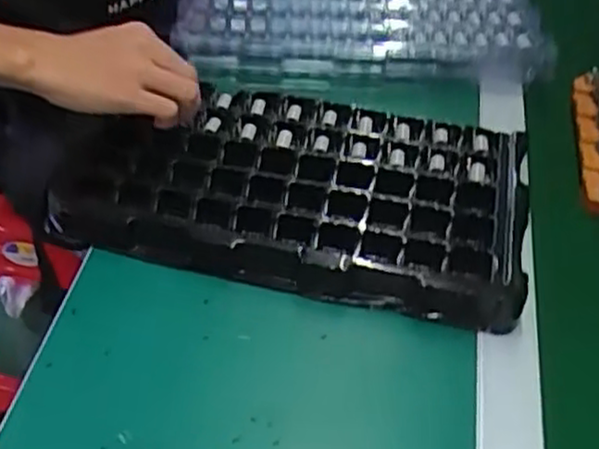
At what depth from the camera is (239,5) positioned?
747mm

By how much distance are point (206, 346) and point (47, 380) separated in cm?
11.2

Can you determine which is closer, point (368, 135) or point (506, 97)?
point (368, 135)

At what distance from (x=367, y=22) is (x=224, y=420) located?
447mm

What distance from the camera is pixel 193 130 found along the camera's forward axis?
0.623m

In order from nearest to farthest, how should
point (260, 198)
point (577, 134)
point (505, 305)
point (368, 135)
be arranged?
point (505, 305)
point (260, 198)
point (368, 135)
point (577, 134)

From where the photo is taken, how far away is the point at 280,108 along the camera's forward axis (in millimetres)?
649

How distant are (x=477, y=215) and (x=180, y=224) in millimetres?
229

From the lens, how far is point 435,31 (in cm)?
73.0

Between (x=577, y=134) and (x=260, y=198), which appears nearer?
(x=260, y=198)

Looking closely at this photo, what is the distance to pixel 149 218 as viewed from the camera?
55.6 centimetres

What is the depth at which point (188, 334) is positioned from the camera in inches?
19.94

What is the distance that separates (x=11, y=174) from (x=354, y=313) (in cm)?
50.0

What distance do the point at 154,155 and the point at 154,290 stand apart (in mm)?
141

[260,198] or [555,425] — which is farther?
[555,425]

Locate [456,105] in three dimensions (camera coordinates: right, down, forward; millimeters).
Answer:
(149, -114, 720)

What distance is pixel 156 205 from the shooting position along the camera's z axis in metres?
0.562

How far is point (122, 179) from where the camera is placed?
56.6 cm

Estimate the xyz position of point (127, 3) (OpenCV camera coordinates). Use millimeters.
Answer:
(-166, -213, 702)

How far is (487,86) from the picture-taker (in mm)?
718

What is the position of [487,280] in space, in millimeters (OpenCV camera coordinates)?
(131, 39, 522)

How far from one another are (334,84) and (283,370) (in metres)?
0.326

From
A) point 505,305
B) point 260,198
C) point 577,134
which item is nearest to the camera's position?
point 505,305
